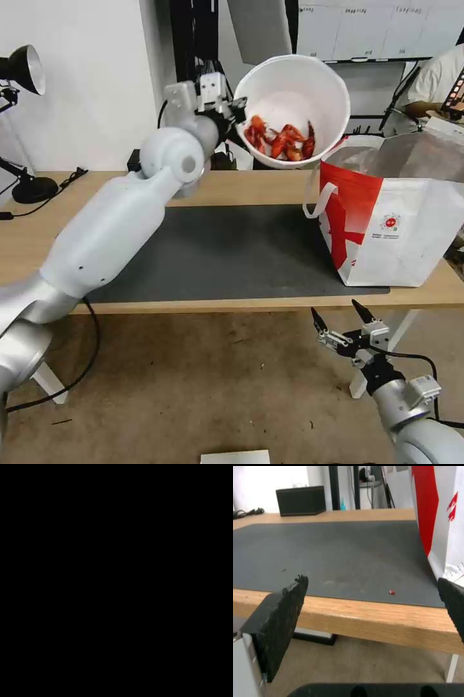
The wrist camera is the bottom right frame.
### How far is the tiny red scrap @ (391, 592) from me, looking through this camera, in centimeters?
About 23.6 cm

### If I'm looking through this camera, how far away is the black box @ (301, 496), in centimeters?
About 76.1 cm

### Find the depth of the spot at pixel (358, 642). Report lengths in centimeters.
About 124.2 cm

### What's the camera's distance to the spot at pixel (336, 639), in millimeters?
About 1295 mm

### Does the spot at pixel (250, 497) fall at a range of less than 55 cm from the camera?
No

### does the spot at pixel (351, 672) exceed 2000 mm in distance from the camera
No

